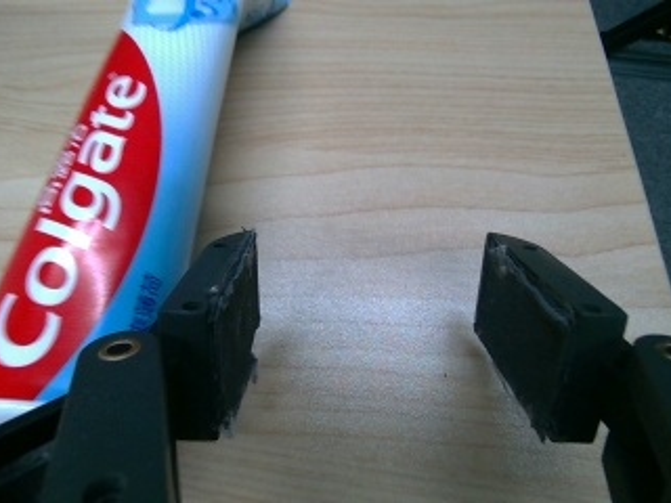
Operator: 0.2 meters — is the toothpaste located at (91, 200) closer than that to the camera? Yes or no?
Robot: Yes.
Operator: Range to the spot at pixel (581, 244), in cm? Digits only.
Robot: 12.6
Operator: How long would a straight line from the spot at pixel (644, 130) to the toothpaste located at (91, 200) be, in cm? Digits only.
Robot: 116.5
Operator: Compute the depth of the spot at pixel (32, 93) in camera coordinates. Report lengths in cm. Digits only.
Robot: 16.5
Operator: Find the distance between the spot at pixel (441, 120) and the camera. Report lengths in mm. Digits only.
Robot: 150
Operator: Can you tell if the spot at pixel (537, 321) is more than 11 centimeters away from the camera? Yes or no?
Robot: No.
